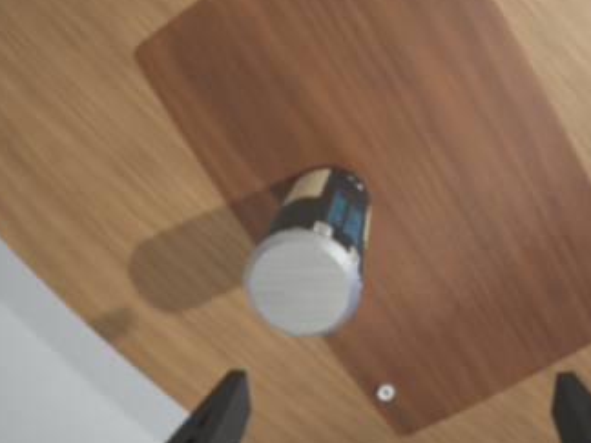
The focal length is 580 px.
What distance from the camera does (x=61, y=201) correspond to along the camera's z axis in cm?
41.7

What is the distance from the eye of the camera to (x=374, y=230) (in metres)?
0.383

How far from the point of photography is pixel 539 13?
321 millimetres

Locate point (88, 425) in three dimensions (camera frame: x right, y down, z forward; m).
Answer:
(-0.663, 0.636, 1.676)

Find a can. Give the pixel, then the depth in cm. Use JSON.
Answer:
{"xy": [311, 254], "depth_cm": 25.1}

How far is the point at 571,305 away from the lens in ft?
1.241

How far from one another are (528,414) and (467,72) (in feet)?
0.882

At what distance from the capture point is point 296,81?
1.182ft

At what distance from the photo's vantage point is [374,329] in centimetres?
40.7

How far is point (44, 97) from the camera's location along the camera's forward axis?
0.393 m

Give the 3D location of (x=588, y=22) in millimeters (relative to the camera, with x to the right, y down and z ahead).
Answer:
(182, -126, 317)

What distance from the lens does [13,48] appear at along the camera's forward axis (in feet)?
1.264
